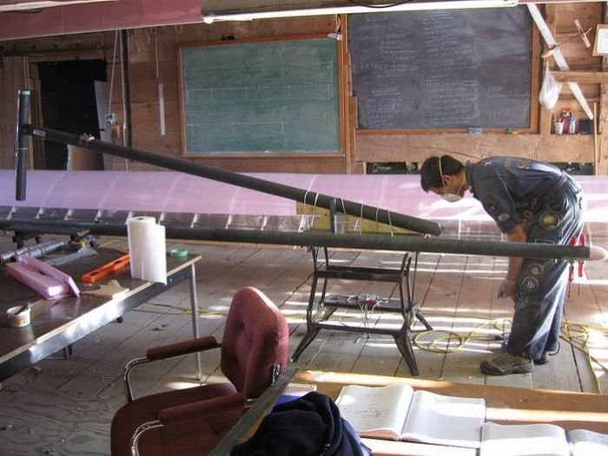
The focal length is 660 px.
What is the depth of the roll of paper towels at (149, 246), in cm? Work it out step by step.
Edge pixels: (146, 216), (149, 282)
Physical size ≈ 30.2 cm
Size in pixels = √((149 − 146)² + (282 − 216)²) = 66 px
Depth = focal length × physical size ÷ size in pixels = 660 × 30.2 ÷ 66 = 302.0 cm
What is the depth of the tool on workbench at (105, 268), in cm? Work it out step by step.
Edge pixels: (82, 282), (129, 258)
Physical size ≈ 24.9 cm
Size in pixels = √((129 − 82)² + (282 − 258)²) = 53 px
Depth = focal length × physical size ÷ size in pixels = 660 × 24.9 ÷ 53 = 310.1 cm
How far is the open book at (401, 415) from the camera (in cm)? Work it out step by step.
Edge pixels: (335, 402), (485, 419)
Physical size ≈ 39.6 cm
Size in pixels = √((485 − 335)² + (419 − 402)²) = 151 px
Depth = focal length × physical size ÷ size in pixels = 660 × 39.6 ÷ 151 = 173.1 cm
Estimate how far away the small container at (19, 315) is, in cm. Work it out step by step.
Edge pixels: (6, 314), (30, 314)
Physical size ≈ 8.8 cm
Size in pixels = 30 − 6 = 24 px
Depth = focal length × physical size ÷ size in pixels = 660 × 8.8 ÷ 24 = 242.0 cm
